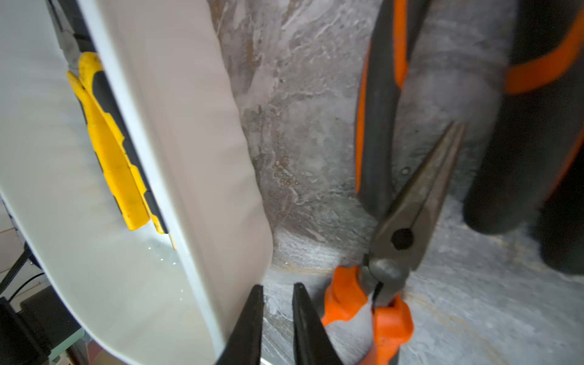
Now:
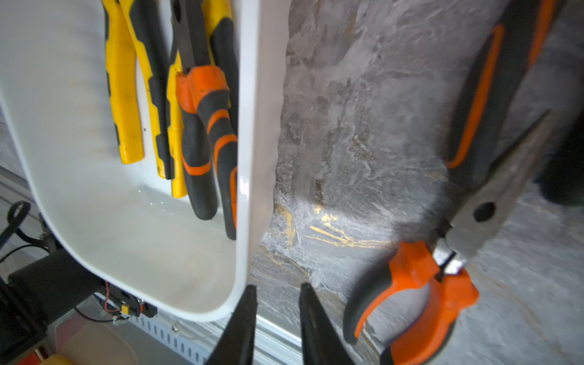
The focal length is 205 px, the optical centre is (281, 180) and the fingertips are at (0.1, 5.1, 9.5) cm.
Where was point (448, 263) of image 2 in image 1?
[377, 294]
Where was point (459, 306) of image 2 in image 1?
[393, 344]
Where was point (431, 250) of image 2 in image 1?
[358, 279]
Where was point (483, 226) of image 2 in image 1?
[404, 255]
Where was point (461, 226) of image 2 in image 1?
[381, 254]
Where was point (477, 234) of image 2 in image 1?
[400, 263]
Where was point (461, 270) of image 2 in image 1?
[394, 301]
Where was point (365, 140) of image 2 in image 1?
[286, 165]
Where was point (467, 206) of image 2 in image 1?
[382, 233]
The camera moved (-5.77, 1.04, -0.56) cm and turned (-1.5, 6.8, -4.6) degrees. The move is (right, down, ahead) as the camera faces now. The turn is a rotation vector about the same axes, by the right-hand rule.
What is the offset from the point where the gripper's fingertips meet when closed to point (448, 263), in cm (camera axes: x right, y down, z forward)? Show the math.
Match in image 1: (377, 294)
Lens distortion: small
Corrected for the turn = (377, 294) rotated by (1.5, -6.8, 4.6) degrees = (339, 288)
Disparity in x = 339 - 448 = -109 px
Pixels from centre = 339 - 281 = 58 px
Depth = (focal length · move right - pixels from centre · move ahead) / disparity = (205 · (-5.77) - 58 · (-0.56)) / (-109) = (-1182.85 - (-32.48)) / (-109) = -1150.37 / (-109) = 10.6 cm
Right of the camera ≈ 8.7 cm
Down from the camera ≈ 4.0 cm
Offset = (right, down, depth) - fingertips = (8.7, 4.0, 10.6) - (0.1, 5.1, 9.5) = (8.6, -1.1, 1.1) cm
Would the fingertips close on that exact spot? no
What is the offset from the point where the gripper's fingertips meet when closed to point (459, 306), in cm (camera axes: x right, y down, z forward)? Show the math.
Match in image 1: (393, 344)
Lens distortion: small
Corrected for the turn = (393, 344) rotated by (1.5, -6.8, 4.6) degrees = (349, 334)
Disparity in x = 349 - 459 = -110 px
Pixels from centre = 349 - 281 = 68 px
Depth = (focal length · move right - pixels from centre · move ahead) / disparity = (205 · (-5.77) - 68 · (-0.56)) / (-110) = (-1182.85 - (-38.08)) / (-110) = -1144.77 / (-110) = 10.4 cm
Right of the camera ≈ 9.1 cm
Down from the camera ≈ 6.0 cm
Offset = (right, down, depth) - fingertips = (9.1, 6.0, 10.4) - (0.1, 5.1, 9.5) = (9.0, 0.9, 0.9) cm
Would the fingertips close on that exact spot? no
